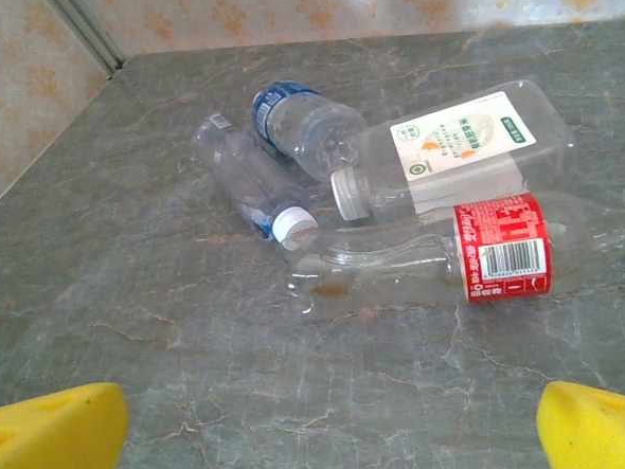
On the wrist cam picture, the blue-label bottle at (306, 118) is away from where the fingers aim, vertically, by 2.1 cm up.
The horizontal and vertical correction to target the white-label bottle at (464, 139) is 9.4 cm to the right and 1.3 cm up.
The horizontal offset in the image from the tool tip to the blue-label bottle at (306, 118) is 1.9 cm to the left.
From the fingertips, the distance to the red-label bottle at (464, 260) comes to 16.0 cm.
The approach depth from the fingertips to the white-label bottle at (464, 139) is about 22.5 cm.
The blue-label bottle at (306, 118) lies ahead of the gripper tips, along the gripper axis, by 26.6 cm.
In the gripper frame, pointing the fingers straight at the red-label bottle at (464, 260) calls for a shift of 7.5 cm to the right and 3.7 cm down.
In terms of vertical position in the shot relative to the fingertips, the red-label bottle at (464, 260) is further up.
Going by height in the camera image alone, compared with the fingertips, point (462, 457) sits lower.
